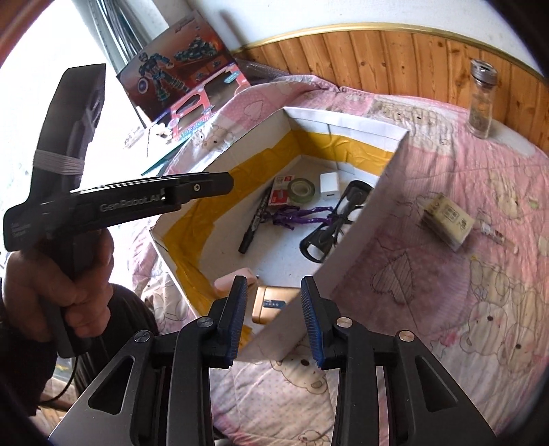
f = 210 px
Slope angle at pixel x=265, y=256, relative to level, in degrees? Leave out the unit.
2
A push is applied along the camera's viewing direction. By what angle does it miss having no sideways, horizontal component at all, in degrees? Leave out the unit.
40
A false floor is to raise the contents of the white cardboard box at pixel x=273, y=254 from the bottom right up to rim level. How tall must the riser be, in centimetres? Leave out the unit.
11.5
